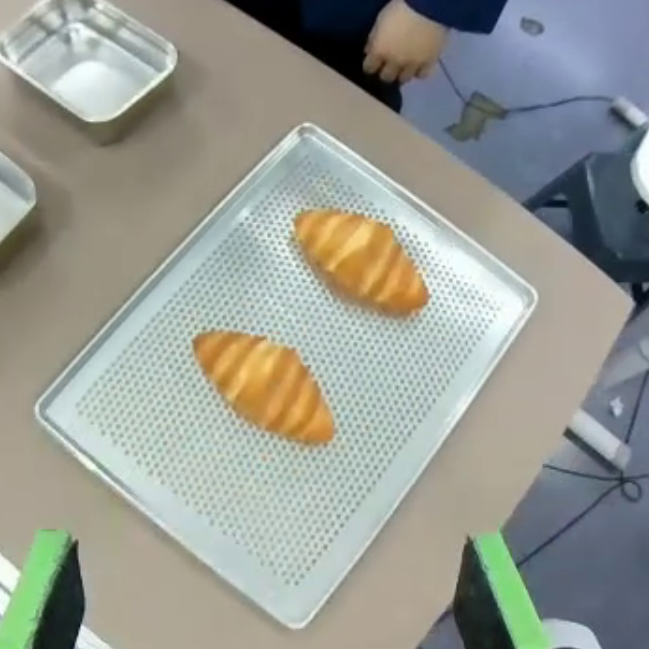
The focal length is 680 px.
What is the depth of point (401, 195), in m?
0.675
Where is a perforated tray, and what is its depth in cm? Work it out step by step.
Pixel: (279, 513)
Edge pixels: (163, 264), (423, 468)
Apparent size = √((423 − 163)² + (468 − 264)²) = 330 px
Physical size ≈ 30.9 cm
Distance from the camera = focal length × physical size / apparent size = 680 × 30.9 / 330 = 63.7 cm
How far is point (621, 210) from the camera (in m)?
1.254
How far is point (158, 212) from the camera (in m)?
0.655
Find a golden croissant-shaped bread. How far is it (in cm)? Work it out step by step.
Pixel: (262, 376)
Edge pixels: (225, 332), (315, 442)
Apparent size = √((315 − 225)² + (442 − 332)²) = 142 px
Physical size ≈ 12.4 cm
Distance from the camera = focal length × physical size / apparent size = 680 × 12.4 / 142 = 59.4 cm
